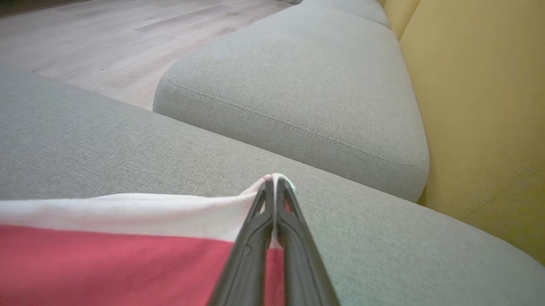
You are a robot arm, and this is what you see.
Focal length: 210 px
Pick the nearer of pixel (407, 174) and pixel (38, 137).

pixel (38, 137)

Could you estimate how far pixel (374, 168) is from the camera?

36.1 cm

Are the camera and pixel (211, 73) separated by more than 60 cm? (Y/N)

N

Does pixel (397, 179) appear closer to the camera than pixel (147, 51) in this picture? (Y/N)

Y

From the camera, how far is pixel (392, 158)?

35.5 cm

